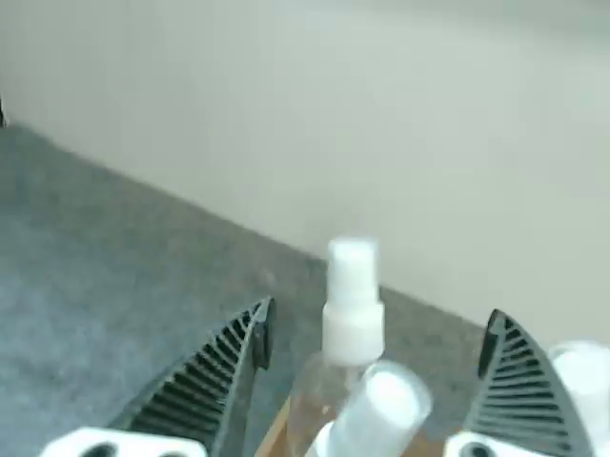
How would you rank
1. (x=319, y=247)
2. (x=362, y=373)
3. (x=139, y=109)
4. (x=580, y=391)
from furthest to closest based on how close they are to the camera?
(x=139, y=109) → (x=319, y=247) → (x=362, y=373) → (x=580, y=391)

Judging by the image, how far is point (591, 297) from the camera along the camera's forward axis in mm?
291

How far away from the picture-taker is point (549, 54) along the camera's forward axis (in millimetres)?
243

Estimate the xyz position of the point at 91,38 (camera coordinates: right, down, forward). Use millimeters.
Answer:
(-218, -185, 419)

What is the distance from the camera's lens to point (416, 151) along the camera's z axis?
308 millimetres

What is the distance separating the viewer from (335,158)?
1.126 ft

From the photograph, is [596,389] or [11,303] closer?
[596,389]

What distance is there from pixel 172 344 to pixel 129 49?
279 millimetres

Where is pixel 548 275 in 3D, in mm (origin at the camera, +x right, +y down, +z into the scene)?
(162, 32, 299)

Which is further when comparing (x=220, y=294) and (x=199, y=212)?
(x=199, y=212)

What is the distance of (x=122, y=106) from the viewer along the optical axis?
1.437 feet

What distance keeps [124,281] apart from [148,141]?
0.167m

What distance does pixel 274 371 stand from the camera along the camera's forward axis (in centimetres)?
28.5

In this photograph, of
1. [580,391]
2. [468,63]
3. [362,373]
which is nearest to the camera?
[580,391]

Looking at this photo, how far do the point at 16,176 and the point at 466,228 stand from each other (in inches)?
17.64

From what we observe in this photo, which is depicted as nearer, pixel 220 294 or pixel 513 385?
pixel 513 385

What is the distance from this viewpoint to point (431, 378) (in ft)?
0.978

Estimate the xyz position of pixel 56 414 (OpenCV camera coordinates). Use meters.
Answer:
(-0.147, 0.105, 0.244)

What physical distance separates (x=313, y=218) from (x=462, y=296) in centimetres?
13.9

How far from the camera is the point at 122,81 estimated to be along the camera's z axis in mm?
423

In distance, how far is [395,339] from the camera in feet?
1.062

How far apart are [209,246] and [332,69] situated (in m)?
0.188

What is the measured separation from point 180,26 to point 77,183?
0.677ft
